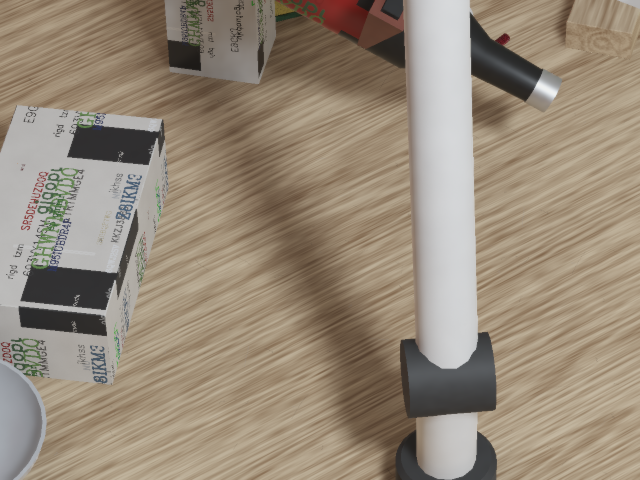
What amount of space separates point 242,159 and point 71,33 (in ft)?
0.714

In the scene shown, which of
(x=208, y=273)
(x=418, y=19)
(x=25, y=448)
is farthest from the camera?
(x=208, y=273)

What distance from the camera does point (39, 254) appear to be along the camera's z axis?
2.129 metres

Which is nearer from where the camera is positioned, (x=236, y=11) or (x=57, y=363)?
(x=57, y=363)

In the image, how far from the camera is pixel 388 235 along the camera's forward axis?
7.363 feet

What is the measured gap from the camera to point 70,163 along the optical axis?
7.214 feet

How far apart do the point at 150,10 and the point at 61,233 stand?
1.176 ft

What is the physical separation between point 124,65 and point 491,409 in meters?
0.576

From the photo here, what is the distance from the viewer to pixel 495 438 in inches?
82.38

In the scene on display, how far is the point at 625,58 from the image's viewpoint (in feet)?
7.834

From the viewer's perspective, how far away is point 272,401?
212.2 cm

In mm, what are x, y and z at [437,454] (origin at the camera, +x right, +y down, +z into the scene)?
(83, 151, 2002)

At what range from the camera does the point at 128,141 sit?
221.5 centimetres

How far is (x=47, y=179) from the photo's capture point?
2186 mm

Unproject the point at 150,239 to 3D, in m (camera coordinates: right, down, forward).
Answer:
(-0.133, 0.000, 2.230)

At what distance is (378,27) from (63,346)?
13.08 inches
